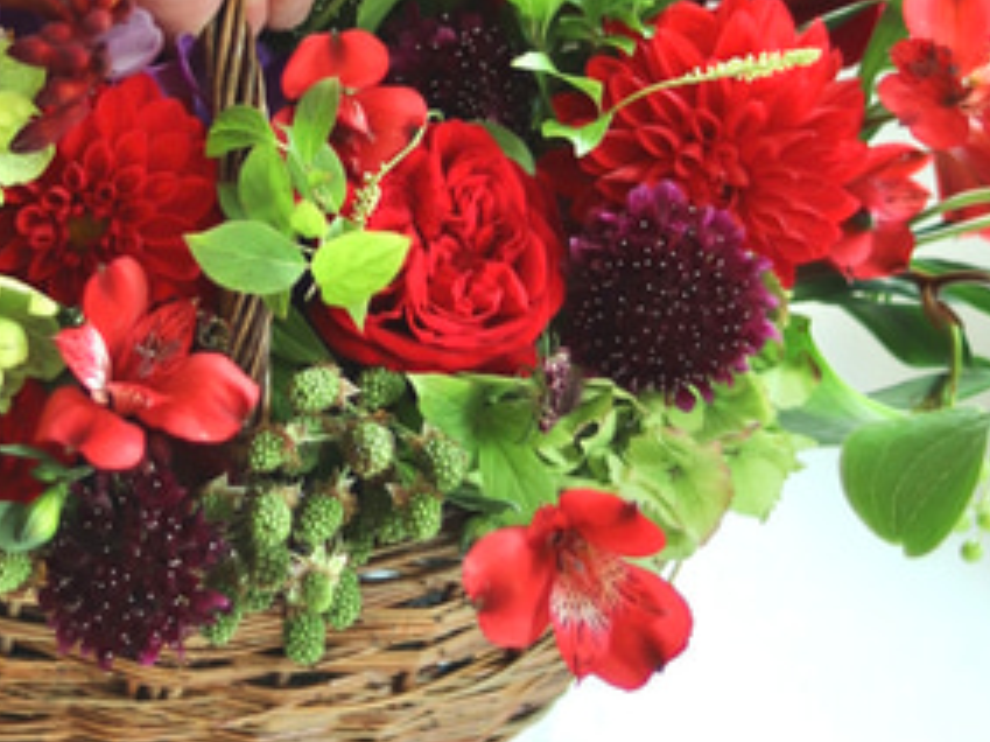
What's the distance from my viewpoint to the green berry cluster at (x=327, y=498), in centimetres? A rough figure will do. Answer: 123 centimetres.
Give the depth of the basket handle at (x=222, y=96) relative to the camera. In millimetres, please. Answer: 1246 millimetres.
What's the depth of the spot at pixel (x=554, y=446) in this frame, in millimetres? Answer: 1240 millimetres.
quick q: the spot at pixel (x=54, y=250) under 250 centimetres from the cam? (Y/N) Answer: Y.
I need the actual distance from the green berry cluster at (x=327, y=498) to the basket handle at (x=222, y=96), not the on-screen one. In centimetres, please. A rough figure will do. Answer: 13 centimetres.
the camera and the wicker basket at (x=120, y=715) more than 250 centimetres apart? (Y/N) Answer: N.
